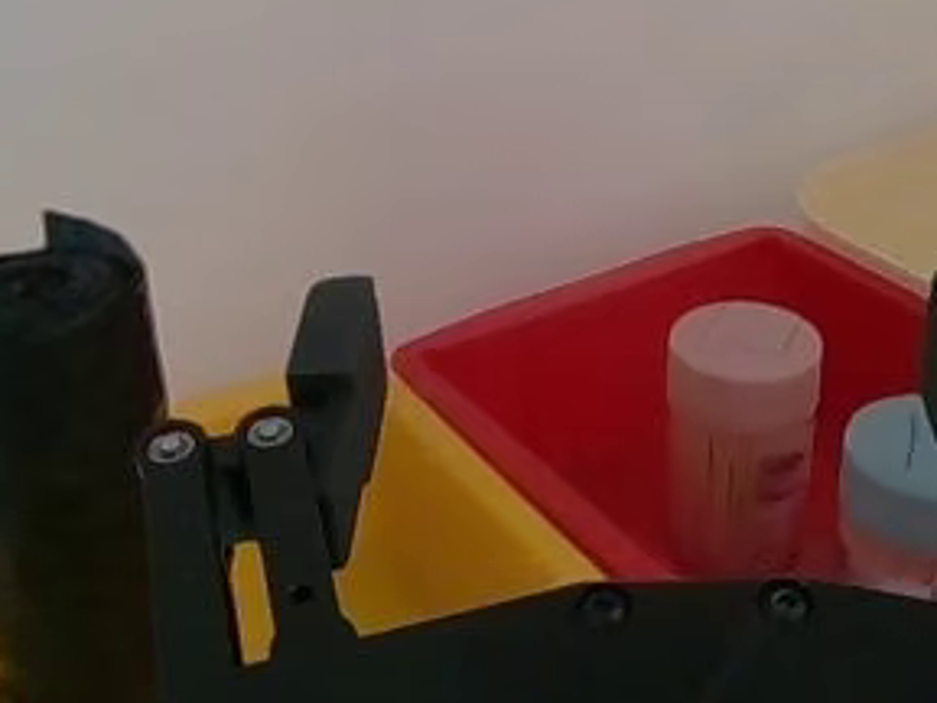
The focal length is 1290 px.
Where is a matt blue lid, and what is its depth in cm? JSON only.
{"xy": [899, 493], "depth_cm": 34.5}
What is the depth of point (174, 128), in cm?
45.1
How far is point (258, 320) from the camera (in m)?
0.49
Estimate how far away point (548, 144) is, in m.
0.55
